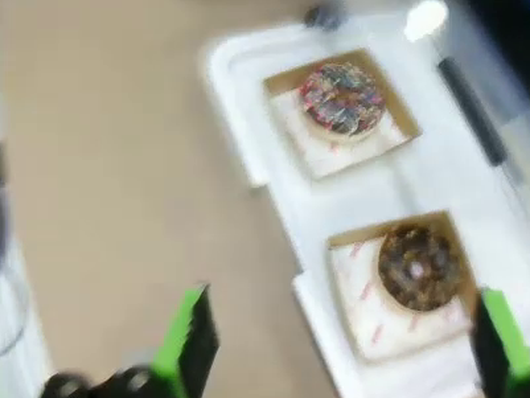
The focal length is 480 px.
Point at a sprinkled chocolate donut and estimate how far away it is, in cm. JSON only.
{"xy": [342, 102], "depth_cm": 51.6}
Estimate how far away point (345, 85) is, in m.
0.53
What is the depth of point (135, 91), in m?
0.50
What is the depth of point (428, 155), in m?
0.55
